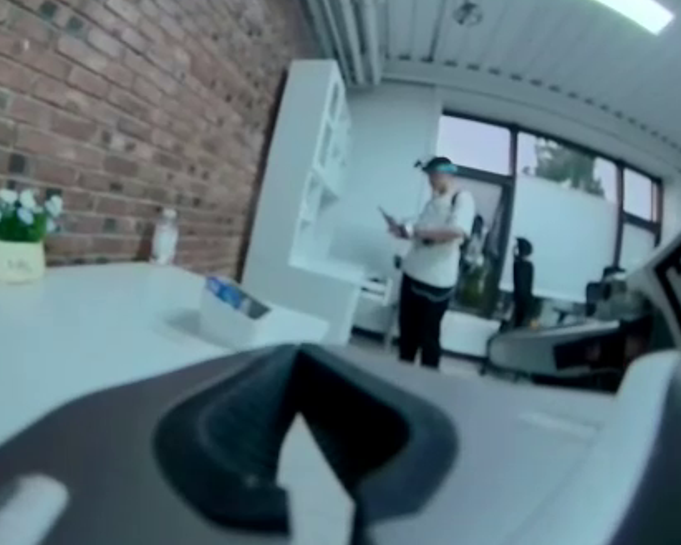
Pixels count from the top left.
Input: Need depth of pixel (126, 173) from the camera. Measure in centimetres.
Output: 50.4 cm.
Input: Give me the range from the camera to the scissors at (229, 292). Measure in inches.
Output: 15.1 in.
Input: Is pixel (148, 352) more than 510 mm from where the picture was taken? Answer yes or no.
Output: No.
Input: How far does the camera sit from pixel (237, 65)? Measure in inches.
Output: 30.1 in.
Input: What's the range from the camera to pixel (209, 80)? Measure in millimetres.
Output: 658 mm.
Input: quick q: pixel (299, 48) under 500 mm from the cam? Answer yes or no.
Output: No.
